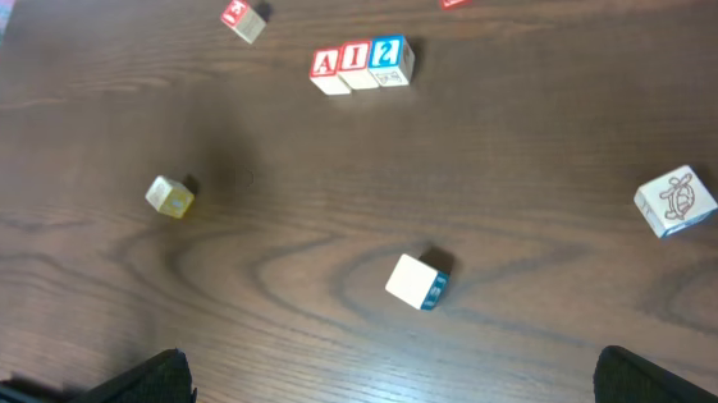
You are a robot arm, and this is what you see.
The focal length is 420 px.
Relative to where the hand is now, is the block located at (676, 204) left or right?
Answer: From what I can see, right.
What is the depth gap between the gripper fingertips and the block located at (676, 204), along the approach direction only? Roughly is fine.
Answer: 16 cm from the fingertips.
